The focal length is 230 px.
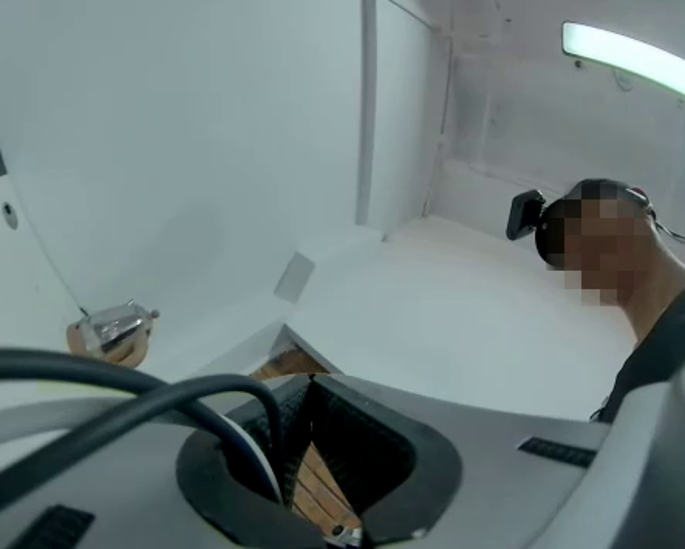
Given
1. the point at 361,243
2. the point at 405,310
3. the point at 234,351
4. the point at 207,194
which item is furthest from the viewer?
the point at 361,243

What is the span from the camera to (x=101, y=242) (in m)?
0.441

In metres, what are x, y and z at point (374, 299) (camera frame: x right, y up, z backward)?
(0.162, -0.123, -1.164)

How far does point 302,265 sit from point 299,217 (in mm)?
217

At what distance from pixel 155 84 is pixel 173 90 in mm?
55

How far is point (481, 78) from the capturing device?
135.7 centimetres

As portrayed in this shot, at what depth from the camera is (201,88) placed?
0.477m

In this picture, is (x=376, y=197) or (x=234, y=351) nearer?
(x=234, y=351)

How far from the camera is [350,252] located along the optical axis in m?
1.169

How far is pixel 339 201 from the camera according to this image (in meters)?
1.181

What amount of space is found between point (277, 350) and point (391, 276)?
0.729 metres

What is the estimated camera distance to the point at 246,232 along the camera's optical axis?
828 millimetres

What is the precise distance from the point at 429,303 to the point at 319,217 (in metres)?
0.695

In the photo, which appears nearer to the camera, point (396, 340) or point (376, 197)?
point (396, 340)

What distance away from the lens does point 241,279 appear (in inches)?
35.45

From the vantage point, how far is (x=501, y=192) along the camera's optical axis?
64.31 inches

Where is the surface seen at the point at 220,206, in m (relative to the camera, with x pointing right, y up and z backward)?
(-0.409, 0.230, -0.700)

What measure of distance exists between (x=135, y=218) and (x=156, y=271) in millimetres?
188

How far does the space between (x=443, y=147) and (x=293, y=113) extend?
56.64 inches

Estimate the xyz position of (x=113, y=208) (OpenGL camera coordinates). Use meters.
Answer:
(-0.613, 0.175, -0.438)

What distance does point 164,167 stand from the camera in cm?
50.6

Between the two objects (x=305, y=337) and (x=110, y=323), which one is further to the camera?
(x=305, y=337)

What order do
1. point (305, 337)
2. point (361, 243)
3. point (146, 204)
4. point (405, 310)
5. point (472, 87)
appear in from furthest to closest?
point (472, 87) → point (361, 243) → point (405, 310) → point (305, 337) → point (146, 204)
